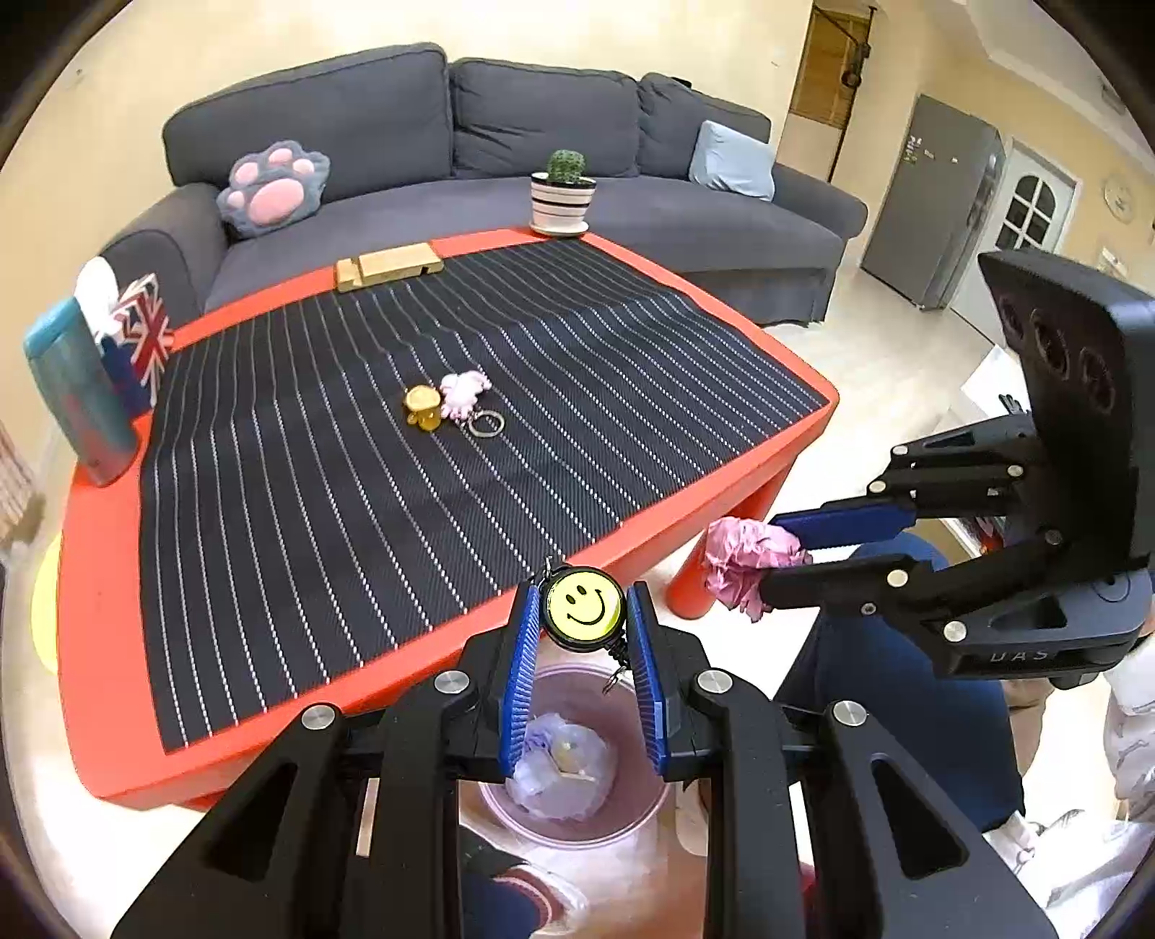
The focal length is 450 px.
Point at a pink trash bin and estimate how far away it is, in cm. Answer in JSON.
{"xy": [571, 820], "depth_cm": 46.9}
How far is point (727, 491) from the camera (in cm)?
29.6
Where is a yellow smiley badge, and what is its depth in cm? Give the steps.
Position in the image: (583, 604)
Edges: (583, 567), (583, 651)
Apparent size = 651 - 567 = 84 px
Real size: about 2.4 cm
Distance = focal length * real size / apparent size = 450 * 2.4 / 84 = 12.9 cm
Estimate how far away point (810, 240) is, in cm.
124.5
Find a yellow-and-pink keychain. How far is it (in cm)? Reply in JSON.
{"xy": [451, 406], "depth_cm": 29.3}
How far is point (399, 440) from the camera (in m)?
0.281
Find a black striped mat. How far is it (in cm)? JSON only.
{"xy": [362, 446], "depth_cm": 27.3}
